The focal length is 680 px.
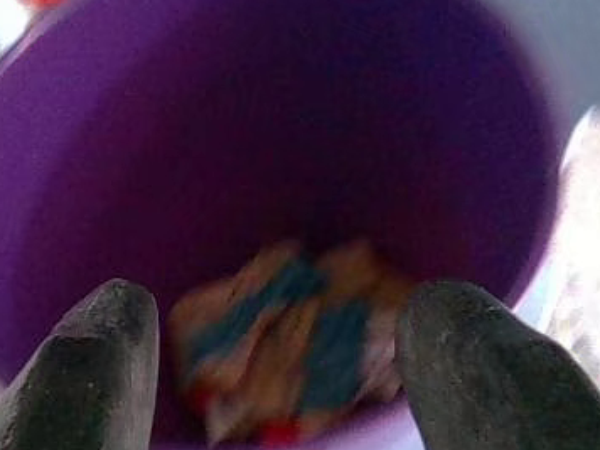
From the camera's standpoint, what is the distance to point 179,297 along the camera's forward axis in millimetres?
522

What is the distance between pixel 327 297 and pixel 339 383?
0.219 ft

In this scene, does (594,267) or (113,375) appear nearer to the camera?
(113,375)

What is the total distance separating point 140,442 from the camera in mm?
75

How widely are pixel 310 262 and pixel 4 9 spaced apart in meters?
0.748

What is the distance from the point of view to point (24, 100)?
1.148ft

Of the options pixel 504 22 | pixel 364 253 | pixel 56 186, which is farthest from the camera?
pixel 364 253

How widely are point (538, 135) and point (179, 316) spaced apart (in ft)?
1.042

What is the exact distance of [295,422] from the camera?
0.482 metres

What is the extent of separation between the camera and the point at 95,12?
1.171 feet

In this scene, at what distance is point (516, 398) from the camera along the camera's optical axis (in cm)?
6.9

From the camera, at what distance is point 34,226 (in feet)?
1.214

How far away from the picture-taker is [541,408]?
67 millimetres

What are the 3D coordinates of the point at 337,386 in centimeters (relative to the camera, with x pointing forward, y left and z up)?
(49.2, -2.6, -11.7)

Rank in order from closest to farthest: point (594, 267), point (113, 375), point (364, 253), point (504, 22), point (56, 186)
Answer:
point (113, 375), point (504, 22), point (56, 186), point (364, 253), point (594, 267)

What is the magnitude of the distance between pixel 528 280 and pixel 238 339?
285 millimetres

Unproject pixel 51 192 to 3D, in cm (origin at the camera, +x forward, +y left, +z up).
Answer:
(38.2, 14.4, 1.8)

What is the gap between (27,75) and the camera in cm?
34.6

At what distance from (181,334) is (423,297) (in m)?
0.441

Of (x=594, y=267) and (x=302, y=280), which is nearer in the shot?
(x=302, y=280)

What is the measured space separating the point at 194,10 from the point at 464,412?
1.120ft

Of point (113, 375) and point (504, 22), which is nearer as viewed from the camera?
point (113, 375)

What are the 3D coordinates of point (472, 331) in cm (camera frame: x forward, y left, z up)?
(8.2, -2.0, -1.3)
